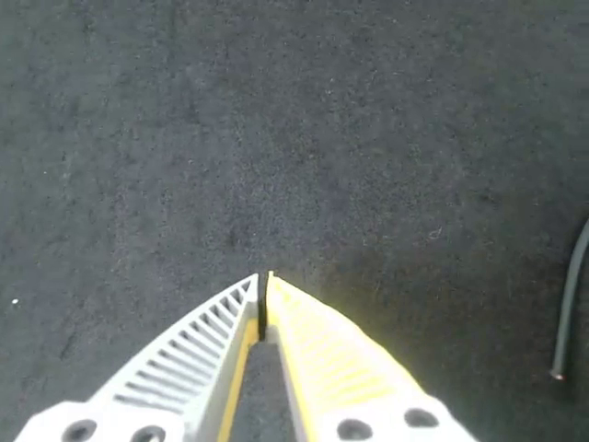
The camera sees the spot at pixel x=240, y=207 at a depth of 189mm.
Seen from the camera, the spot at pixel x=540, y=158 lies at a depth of 175mm.
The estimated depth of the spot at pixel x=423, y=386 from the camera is 157mm.
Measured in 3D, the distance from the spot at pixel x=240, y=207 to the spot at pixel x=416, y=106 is 92mm.
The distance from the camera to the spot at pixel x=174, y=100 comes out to 211mm.
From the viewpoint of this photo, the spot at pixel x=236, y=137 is 199mm away.
